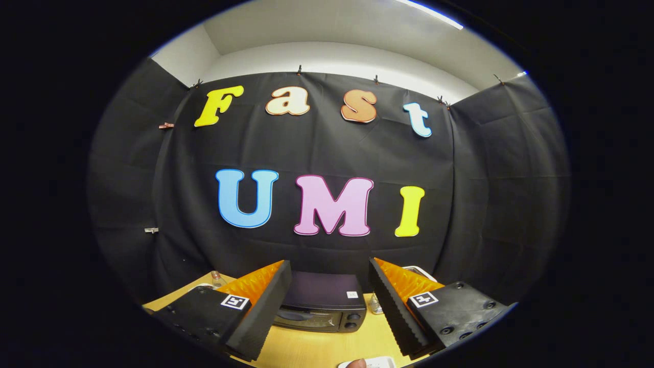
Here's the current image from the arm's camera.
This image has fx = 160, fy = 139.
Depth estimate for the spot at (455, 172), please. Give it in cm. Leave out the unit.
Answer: 115.9
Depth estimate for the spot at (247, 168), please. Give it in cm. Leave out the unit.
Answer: 84.5
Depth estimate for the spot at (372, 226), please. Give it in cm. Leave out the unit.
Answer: 93.8
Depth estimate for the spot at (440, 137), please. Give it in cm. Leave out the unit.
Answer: 118.0
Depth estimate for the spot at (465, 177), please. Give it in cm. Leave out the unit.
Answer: 107.6
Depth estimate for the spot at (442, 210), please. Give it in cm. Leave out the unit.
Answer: 108.2
